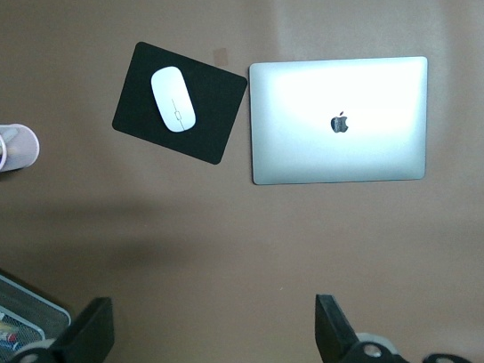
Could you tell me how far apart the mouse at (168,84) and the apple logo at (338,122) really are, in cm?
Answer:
The distance separating the mouse at (168,84) and the apple logo at (338,122) is roughly 30.1 cm.
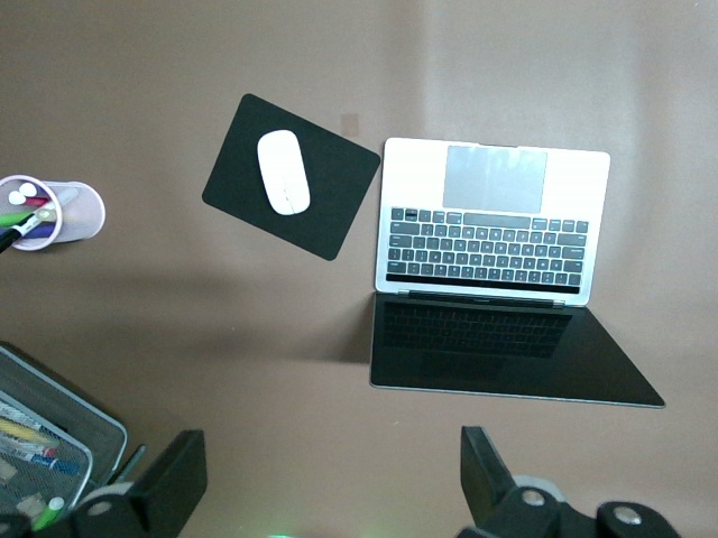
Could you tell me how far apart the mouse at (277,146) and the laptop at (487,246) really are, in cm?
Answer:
The distance separating the mouse at (277,146) and the laptop at (487,246) is roughly 31.6 cm.
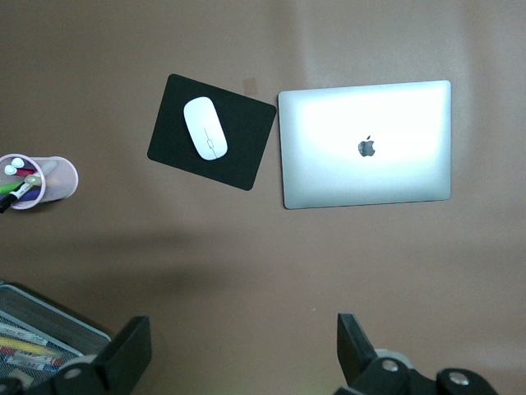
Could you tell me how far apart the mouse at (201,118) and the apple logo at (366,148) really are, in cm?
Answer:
The distance separating the mouse at (201,118) and the apple logo at (366,148) is roughly 29.9 cm.
